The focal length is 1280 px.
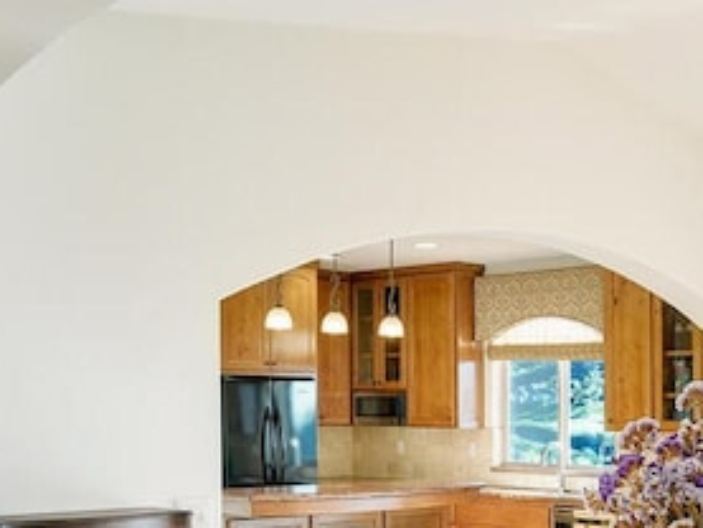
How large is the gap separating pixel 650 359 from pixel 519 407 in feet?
5.04

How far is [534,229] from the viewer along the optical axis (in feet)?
19.2

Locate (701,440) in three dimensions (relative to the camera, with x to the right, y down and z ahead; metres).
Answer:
(0.40, 0.20, 1.45)

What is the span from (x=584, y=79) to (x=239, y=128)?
1896 mm

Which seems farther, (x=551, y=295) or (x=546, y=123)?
(x=551, y=295)

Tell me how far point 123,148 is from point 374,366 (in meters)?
5.40

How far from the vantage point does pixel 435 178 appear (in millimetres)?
5575

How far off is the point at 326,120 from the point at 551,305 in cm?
416

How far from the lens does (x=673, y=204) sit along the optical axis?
649 centimetres

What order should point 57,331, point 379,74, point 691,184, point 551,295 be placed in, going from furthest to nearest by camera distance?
1. point 551,295
2. point 691,184
3. point 379,74
4. point 57,331

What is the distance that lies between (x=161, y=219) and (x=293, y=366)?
2935mm

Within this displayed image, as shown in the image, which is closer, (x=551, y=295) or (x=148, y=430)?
(x=148, y=430)

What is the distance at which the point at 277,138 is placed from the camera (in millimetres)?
5160

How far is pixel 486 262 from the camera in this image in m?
9.55

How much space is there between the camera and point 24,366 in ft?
14.6

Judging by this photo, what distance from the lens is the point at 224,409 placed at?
24.0 feet

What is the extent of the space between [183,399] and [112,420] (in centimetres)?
32

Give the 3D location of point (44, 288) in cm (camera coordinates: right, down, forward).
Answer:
(-109, 9, 455)

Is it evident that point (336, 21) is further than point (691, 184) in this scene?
No

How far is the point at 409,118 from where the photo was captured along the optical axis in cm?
551

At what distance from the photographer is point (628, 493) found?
1466 millimetres

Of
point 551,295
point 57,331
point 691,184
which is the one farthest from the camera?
point 551,295

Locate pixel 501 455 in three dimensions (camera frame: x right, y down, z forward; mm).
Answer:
(1127, 1445, 9575)
